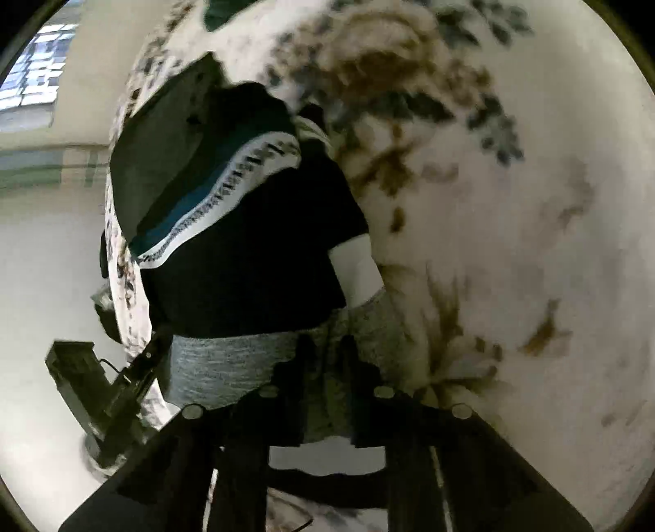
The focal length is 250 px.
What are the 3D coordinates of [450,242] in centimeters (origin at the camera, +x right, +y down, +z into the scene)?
(7.1, -1.9, 12.8)

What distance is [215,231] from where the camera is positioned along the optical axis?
10.7cm

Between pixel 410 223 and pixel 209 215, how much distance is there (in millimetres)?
109

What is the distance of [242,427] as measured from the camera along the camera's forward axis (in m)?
0.056

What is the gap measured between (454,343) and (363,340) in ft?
0.190

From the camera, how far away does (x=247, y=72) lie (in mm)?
208

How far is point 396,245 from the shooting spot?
0.478 ft

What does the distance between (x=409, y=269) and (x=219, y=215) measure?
0.107m

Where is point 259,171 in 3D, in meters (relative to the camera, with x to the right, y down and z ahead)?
(-0.028, -0.044, 0.097)

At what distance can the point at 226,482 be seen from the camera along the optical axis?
1.50 inches

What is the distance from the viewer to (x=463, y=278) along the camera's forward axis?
12.6 centimetres

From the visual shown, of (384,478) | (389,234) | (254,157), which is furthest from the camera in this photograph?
(389,234)

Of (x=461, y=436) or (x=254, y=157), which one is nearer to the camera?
(x=461, y=436)

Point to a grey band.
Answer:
[229,364]

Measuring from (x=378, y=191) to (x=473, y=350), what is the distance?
0.365 ft

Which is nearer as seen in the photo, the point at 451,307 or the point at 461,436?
the point at 461,436

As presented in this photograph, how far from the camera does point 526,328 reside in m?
0.104

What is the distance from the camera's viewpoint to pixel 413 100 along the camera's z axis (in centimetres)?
12.6

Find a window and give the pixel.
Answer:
(33, 82)
